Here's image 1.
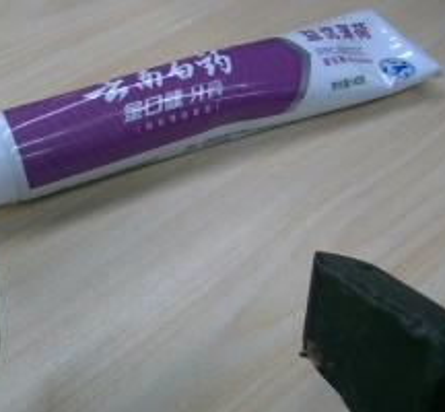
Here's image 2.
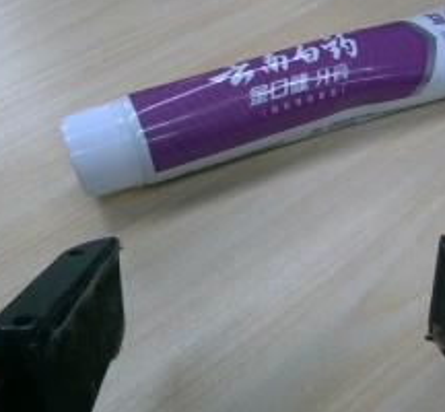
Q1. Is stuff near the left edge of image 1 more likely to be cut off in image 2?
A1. no

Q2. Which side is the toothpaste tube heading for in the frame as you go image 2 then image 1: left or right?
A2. left

